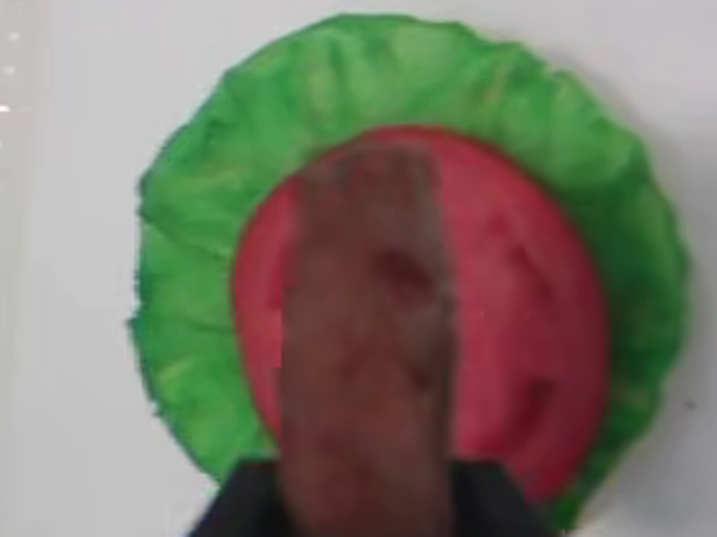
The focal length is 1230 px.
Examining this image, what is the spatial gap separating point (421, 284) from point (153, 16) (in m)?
0.205

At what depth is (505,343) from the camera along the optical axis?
0.242 meters

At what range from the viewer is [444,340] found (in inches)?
4.21

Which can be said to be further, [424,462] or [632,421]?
[632,421]

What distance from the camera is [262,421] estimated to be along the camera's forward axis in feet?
0.863

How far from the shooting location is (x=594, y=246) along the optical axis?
246 millimetres

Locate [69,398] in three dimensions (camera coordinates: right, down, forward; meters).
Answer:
(-0.072, 0.033, 0.310)

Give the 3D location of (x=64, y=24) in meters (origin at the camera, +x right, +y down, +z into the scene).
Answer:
(-0.071, -0.059, 0.303)

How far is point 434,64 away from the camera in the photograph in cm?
25.3

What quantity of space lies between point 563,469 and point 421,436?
14.4 centimetres

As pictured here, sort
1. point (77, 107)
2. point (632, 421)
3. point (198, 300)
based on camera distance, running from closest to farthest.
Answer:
point (632, 421), point (198, 300), point (77, 107)

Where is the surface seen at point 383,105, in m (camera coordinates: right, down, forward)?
(0.005, -0.034, 0.258)

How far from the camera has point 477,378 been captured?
24.5 cm

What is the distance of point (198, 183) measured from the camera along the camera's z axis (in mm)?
271

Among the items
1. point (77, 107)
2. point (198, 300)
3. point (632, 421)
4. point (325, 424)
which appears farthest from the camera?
point (77, 107)

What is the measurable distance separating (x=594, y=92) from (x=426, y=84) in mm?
38

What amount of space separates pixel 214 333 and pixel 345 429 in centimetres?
17.1

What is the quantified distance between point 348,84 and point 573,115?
4.8 cm

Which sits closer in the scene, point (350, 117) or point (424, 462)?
point (424, 462)

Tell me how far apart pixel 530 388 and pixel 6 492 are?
0.150m

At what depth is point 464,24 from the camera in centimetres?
27.2

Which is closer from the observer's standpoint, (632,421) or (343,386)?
(343,386)

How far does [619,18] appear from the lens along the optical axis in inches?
10.34
